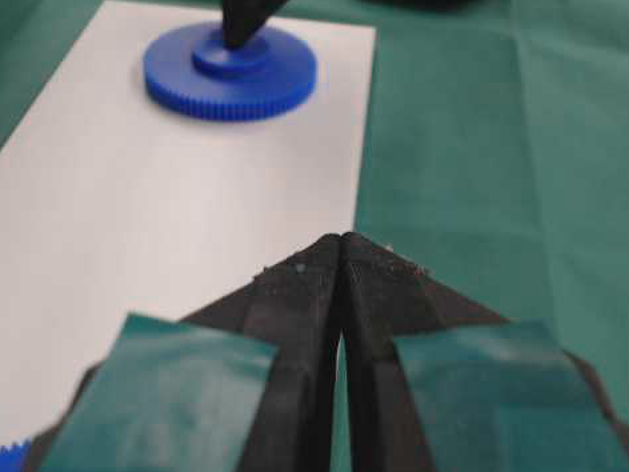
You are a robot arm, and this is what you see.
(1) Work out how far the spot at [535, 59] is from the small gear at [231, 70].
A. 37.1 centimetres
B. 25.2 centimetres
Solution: B. 25.2 centimetres
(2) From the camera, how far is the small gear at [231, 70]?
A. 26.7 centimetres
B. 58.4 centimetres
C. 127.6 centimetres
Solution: B. 58.4 centimetres
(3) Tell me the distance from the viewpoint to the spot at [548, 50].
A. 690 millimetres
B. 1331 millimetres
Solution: A. 690 millimetres
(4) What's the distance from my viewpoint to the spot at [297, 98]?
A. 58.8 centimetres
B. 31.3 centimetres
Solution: A. 58.8 centimetres
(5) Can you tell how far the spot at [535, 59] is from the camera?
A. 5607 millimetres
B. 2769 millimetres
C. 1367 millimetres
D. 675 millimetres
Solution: D. 675 millimetres
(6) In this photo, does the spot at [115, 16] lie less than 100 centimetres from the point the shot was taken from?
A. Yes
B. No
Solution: A. Yes
